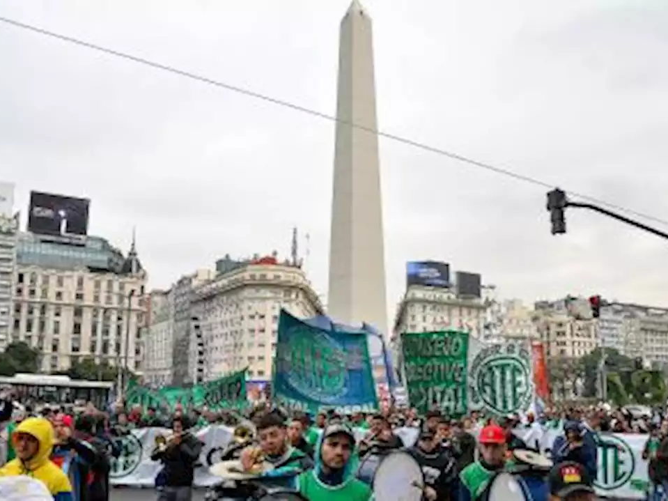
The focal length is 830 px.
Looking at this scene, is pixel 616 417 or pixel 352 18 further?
pixel 352 18

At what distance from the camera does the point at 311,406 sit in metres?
17.1

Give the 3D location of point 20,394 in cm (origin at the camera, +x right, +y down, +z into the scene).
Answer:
(-1519, 699, 4054)

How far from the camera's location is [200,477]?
52.6 feet

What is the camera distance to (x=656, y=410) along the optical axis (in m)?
45.7

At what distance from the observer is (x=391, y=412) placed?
55.9 feet

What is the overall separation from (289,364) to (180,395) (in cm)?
802

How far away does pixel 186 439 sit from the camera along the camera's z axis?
26.3 ft

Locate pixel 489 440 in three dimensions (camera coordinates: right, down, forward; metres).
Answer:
(0.88, 1.08, 4.72)

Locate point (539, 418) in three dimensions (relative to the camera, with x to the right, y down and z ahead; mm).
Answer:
(4848, 3959, 19540)

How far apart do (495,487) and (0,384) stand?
42340mm

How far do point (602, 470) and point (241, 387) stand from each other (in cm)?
884

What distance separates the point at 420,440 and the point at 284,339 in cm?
969

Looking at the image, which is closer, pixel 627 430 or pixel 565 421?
pixel 565 421

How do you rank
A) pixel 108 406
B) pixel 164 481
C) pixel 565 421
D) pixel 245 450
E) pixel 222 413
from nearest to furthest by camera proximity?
pixel 245 450, pixel 164 481, pixel 565 421, pixel 222 413, pixel 108 406

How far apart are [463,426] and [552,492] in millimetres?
8295

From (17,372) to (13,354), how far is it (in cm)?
318

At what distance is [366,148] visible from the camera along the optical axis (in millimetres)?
33016

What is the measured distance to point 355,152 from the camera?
32.6 meters

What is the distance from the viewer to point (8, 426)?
37.8ft

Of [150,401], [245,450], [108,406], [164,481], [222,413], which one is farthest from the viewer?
[108,406]

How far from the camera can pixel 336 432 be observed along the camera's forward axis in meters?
3.75
